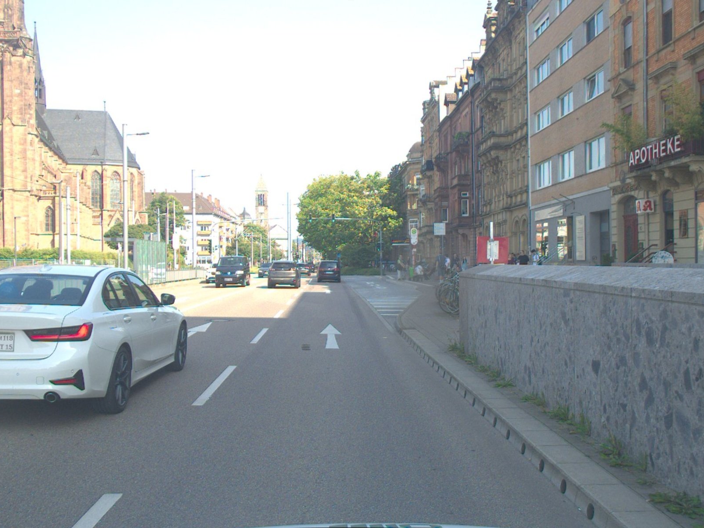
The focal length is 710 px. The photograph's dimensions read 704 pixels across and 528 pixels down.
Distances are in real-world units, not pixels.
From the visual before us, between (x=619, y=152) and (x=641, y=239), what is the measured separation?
4.23 metres

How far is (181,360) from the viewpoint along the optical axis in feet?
35.0

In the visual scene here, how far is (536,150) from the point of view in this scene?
4465cm

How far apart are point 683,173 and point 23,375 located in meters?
25.2

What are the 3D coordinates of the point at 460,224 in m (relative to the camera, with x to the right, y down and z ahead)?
(9.80, -3.42, 64.13)

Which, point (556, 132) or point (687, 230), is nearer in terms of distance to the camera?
point (687, 230)

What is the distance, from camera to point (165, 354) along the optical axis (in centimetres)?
901

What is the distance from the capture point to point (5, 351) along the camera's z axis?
5629mm

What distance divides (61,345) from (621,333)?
4508mm

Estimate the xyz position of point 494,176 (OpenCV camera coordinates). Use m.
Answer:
(10.99, -6.47, 54.91)

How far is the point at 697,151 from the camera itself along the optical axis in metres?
23.9

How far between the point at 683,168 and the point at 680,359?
2369cm

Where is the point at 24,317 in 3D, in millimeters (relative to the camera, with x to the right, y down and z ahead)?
(-2740, 425, 5928)

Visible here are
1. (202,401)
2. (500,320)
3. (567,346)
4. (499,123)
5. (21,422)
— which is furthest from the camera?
(499,123)

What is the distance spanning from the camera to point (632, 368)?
5228mm

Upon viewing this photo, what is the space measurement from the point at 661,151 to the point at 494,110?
29164 mm

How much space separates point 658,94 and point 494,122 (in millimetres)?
30911

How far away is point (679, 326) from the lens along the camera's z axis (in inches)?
179

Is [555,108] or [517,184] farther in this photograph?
[517,184]

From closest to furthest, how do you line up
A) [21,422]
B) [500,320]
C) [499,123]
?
1. [21,422]
2. [500,320]
3. [499,123]

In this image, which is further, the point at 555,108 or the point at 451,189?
the point at 451,189

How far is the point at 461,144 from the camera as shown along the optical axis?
6413 centimetres

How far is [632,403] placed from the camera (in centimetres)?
521
